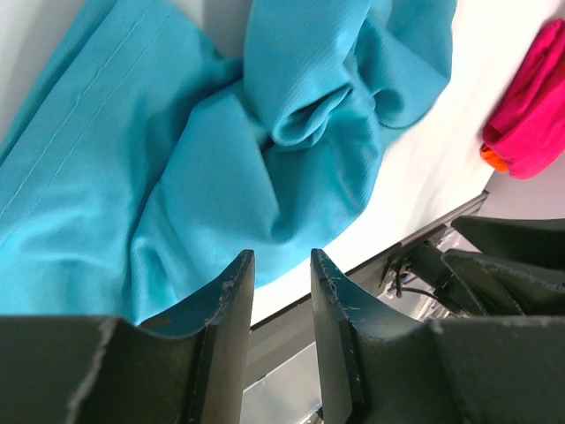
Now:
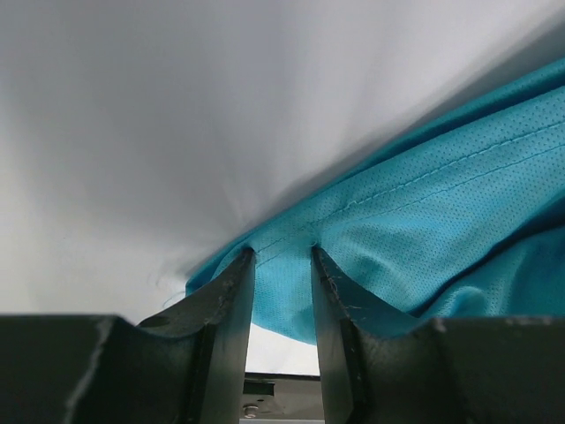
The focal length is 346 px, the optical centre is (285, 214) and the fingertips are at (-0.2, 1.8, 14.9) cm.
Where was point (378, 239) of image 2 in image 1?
[49, 242]
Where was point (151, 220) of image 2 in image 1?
out of view
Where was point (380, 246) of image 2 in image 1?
[55, 246]
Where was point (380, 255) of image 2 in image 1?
[63, 252]
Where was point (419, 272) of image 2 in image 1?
[101, 250]
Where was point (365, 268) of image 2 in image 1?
[67, 268]
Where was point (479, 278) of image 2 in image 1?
[142, 227]
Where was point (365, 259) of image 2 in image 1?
[60, 262]
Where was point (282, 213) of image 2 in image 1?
out of view
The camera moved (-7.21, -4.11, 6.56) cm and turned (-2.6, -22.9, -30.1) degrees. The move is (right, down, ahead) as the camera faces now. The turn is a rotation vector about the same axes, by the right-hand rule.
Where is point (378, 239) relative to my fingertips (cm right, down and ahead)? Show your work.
Match in image 1: (49, 242)
Lens distortion: small
Corrected for the turn = (49, 242) rotated by (2.6, 22.9, 30.1) degrees = (228, 152)
Parallax in x = 228 - 378 = -150 px
Pixels from centre = 228 - 285 = -57 px
Depth = (focal length * move right - pixels from centre * move ahead) / parallax = (346 * (-7.21) - (-57) * 6.56) / (-150) = (-2494.66 - (-373.92)) / (-150) = -2120.74 / (-150) = 14.1 cm
Right of the camera = (x - centre x) * depth / focal length = (378 - 285) * 14.1 / 346 = 3.8 cm
Down from the camera = (y - centre y) * depth / focal length = (239 - 214) * 14.1 / 346 = 1.0 cm
Offset = (right, down, depth) - fingertips = (3.8, 1.0, 14.1) - (-0.2, 1.8, 14.9) = (4.0, -0.8, -0.8) cm
Is that point where the fingertips would close? maybe
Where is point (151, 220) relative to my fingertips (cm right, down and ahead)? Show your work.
Match in image 1: out of view, so can't triangulate
Depth by eye ≈ 13.3 cm
Right of the camera = (x - centre x) * depth / focal length = (151 - 285) * 13.3 / 346 = -5.2 cm
Down from the camera = (y - centre y) * depth / focal length = (220 - 214) * 13.3 / 346 = 0.2 cm
Offset = (right, down, depth) - fingertips = (-5.2, 0.2, 13.3) - (-0.2, 1.8, 14.9) = (-5.0, -1.6, -1.6) cm
Is that point where the fingertips would close? no
